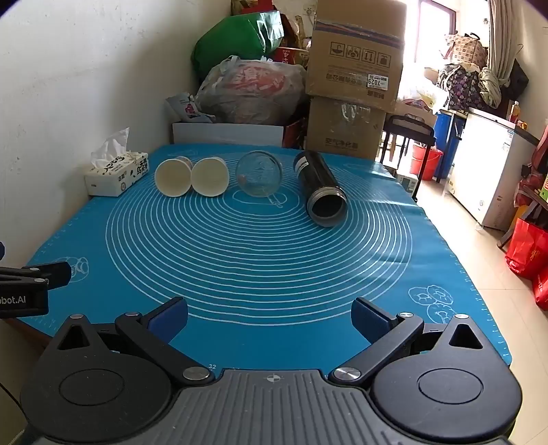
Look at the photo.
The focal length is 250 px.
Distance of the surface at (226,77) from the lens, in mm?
716 mm
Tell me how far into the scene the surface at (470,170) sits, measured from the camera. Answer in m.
1.628 m
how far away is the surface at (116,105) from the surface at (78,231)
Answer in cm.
32.2 cm
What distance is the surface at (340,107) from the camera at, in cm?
69.2 cm
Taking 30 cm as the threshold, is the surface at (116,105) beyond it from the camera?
yes
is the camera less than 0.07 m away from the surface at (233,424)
yes
